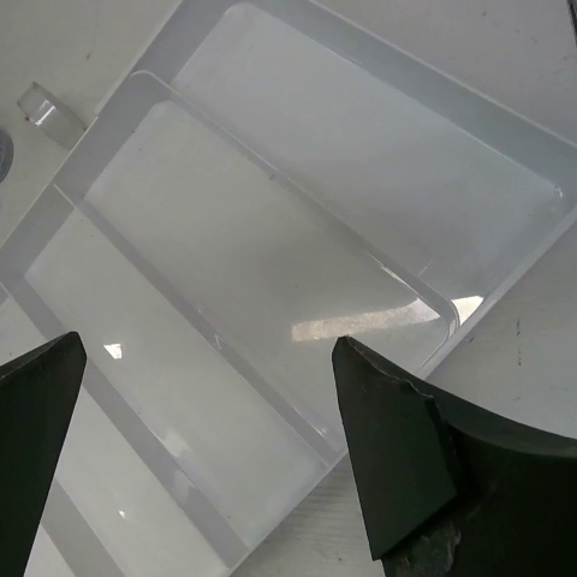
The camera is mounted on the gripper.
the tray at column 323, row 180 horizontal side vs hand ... Right.
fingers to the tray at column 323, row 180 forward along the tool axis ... 16.2 centimeters.
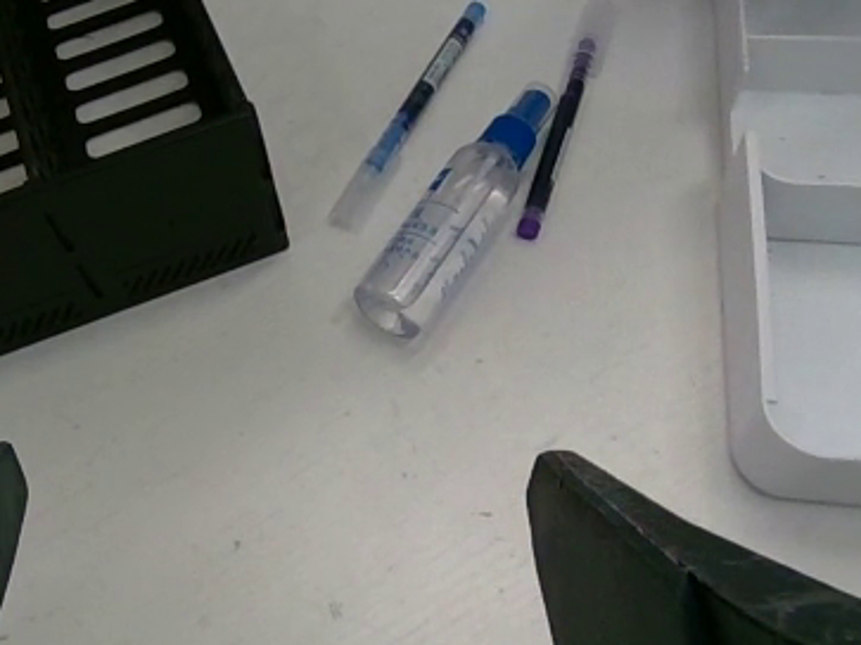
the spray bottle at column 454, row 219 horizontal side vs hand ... Right.
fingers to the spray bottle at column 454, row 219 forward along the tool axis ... 20.0 centimeters.
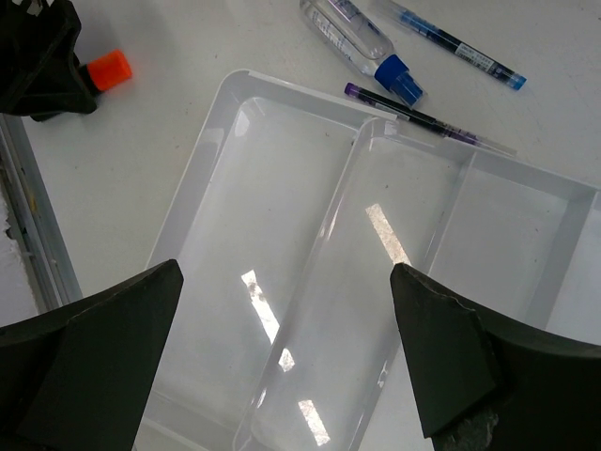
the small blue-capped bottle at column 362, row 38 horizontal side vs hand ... Right.
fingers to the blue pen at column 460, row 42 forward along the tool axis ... 21.7 centimeters.
